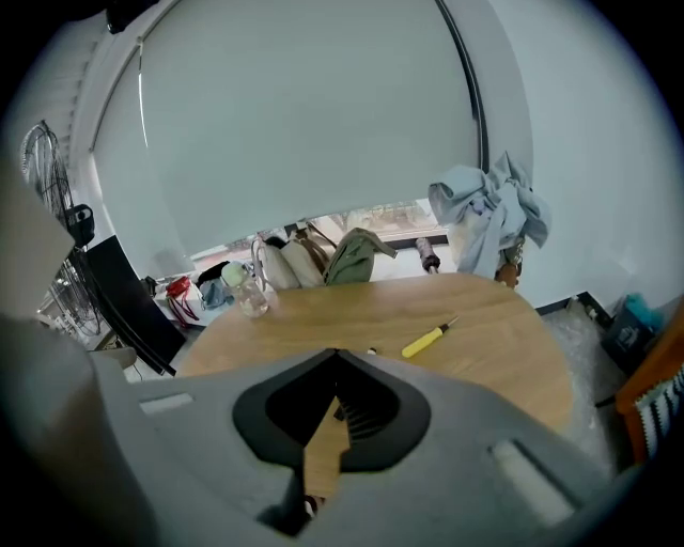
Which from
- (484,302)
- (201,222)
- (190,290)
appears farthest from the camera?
(190,290)

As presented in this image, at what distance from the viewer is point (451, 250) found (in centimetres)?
58.7

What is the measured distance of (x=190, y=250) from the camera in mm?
873

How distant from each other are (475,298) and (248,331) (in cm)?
63.6

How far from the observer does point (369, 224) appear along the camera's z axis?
92.4 cm

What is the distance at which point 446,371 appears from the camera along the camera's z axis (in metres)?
0.228

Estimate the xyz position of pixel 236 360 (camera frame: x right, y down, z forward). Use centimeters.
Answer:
(-26.1, 23.8, 34.5)

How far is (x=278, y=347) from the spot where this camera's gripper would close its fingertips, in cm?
32.8

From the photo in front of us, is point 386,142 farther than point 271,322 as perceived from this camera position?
Yes

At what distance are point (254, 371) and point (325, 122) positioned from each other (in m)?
0.748

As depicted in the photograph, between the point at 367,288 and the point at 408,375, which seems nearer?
the point at 408,375

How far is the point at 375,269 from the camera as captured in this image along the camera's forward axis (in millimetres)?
677

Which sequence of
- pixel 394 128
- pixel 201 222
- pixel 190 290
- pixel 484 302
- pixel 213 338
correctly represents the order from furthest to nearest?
pixel 190 290
pixel 201 222
pixel 394 128
pixel 213 338
pixel 484 302

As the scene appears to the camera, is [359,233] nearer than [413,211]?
Yes

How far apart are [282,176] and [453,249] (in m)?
0.762

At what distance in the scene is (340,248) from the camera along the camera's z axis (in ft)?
1.734

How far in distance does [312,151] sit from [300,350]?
696 millimetres

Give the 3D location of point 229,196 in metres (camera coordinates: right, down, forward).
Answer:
(-0.539, -0.361, 0.676)

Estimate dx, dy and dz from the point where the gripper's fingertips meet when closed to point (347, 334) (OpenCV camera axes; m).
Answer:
(0.031, 0.101, 0.253)

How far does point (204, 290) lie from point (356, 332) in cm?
85.6

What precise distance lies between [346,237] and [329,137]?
0.413 metres

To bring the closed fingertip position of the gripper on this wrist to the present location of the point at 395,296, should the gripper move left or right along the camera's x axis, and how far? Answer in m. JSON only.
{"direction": "right", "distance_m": 0.167}

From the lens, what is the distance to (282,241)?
474mm

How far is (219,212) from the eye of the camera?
72.4cm

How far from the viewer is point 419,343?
279 millimetres

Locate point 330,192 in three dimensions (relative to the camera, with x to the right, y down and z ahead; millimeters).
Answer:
(-30, -324, 652)

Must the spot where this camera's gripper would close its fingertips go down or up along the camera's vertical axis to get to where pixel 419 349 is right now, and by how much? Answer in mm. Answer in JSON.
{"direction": "down", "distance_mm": 105}
